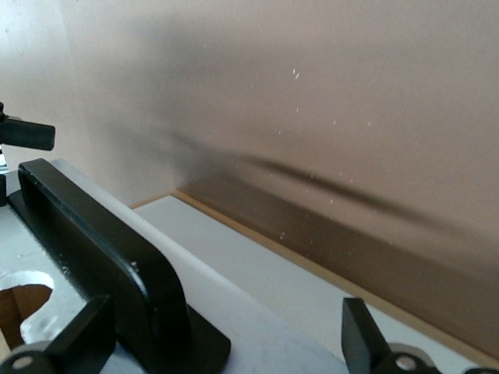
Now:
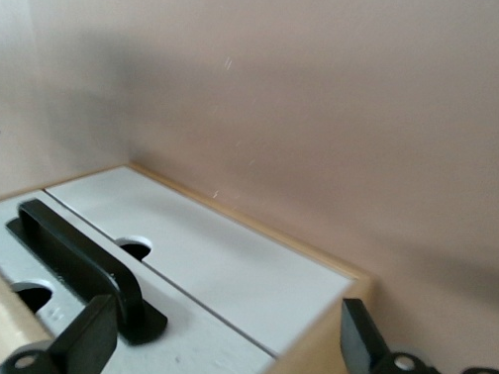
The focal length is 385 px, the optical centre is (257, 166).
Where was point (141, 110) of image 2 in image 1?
[187, 130]
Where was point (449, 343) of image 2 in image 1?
out of view
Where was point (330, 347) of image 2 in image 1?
out of view
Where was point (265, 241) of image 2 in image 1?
hidden
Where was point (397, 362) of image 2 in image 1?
on the gripper
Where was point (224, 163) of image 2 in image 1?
[293, 198]
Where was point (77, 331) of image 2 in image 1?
on the gripper
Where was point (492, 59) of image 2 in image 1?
out of view
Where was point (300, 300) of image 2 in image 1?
out of view
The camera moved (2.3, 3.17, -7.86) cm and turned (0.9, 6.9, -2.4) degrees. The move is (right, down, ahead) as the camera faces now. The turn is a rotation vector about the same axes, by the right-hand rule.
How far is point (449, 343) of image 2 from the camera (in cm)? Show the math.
In image 1: out of view, so can't triangulate
Depth ≈ 26.8 cm
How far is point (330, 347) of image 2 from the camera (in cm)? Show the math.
In image 1: out of view, so can't triangulate
Depth ≈ 26.4 cm
